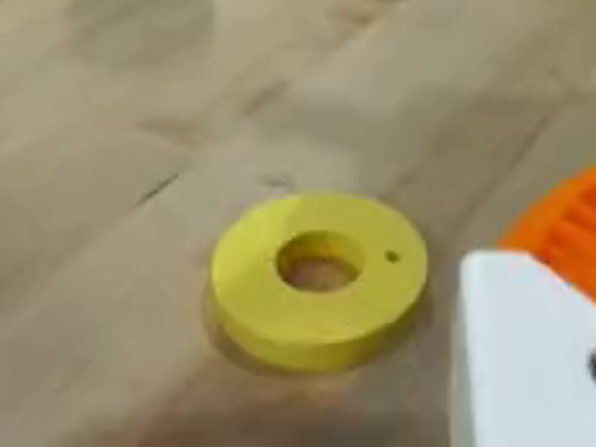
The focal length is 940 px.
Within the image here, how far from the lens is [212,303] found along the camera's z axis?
398 mm

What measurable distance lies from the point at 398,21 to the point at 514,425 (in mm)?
487

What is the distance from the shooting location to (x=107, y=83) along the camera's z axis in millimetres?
530

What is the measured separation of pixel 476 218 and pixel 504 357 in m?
0.319

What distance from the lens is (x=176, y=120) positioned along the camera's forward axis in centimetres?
50.1

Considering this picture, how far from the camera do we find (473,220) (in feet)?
1.402

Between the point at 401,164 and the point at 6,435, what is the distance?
21.2 cm

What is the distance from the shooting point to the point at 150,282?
0.411m

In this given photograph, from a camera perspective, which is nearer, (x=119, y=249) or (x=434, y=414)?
(x=434, y=414)

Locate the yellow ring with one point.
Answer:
(318, 275)

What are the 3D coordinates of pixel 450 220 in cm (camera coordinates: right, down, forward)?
(7.0, -0.1, 42.9)

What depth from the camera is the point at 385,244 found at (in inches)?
15.60

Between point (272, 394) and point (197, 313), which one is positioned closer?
point (272, 394)

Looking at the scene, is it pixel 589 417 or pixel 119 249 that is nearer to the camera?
pixel 589 417

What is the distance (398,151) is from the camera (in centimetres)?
46.9

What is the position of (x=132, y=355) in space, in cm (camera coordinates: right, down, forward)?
(-6.3, 5.0, 38.2)

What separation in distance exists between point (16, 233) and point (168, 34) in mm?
180

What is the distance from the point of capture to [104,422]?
1.176 ft
